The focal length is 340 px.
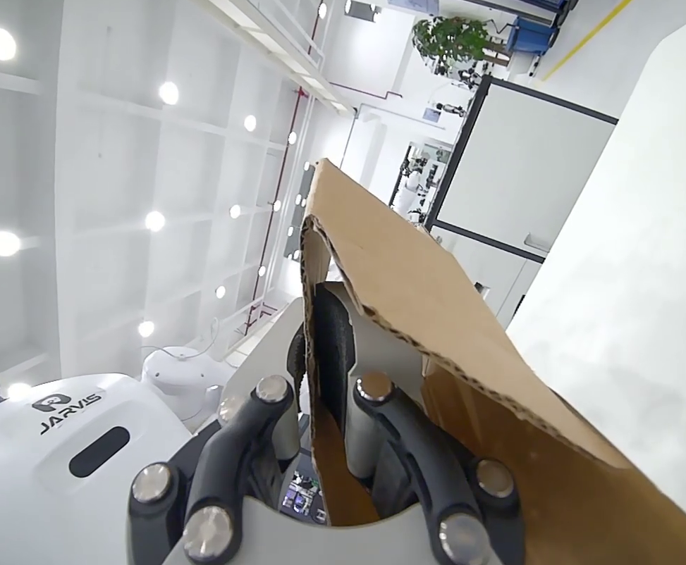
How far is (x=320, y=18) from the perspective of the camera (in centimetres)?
609.0

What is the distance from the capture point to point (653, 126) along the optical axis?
437 millimetres

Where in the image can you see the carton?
[470, 368]

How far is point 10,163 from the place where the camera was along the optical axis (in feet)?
11.32

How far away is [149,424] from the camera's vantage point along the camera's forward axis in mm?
389

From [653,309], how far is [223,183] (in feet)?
20.97

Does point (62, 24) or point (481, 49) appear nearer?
point (62, 24)

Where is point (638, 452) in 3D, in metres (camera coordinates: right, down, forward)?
(0.249, 0.144, 0.264)

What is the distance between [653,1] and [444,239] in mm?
2513

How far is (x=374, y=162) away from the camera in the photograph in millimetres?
6767

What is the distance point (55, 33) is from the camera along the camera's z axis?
3.06m

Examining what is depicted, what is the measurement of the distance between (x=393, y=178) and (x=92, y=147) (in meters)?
4.77

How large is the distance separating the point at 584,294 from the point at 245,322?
7347 mm

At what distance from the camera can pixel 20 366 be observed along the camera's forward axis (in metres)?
3.60

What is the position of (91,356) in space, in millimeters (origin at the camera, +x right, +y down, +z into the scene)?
(-3372, 994, 4354)

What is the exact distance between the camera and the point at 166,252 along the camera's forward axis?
5.21 m

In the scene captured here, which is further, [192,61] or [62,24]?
[192,61]

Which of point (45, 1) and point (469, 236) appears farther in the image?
point (45, 1)
